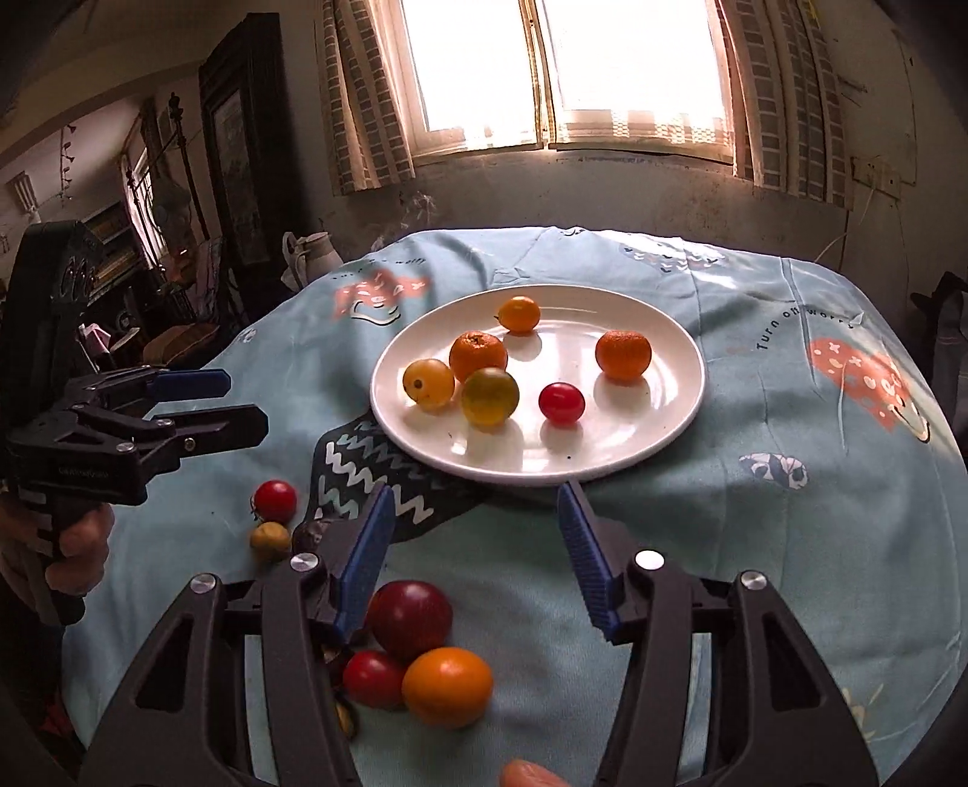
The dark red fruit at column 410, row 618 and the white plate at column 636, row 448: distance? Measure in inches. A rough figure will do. 6 in
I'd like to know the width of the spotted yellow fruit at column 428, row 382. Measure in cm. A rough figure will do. 4 cm
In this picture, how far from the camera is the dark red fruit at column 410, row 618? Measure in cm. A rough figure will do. 14 cm
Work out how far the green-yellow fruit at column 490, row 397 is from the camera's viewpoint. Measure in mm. 239 mm
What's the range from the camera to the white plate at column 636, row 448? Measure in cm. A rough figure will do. 20 cm
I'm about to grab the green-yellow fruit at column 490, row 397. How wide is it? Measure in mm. 38 mm
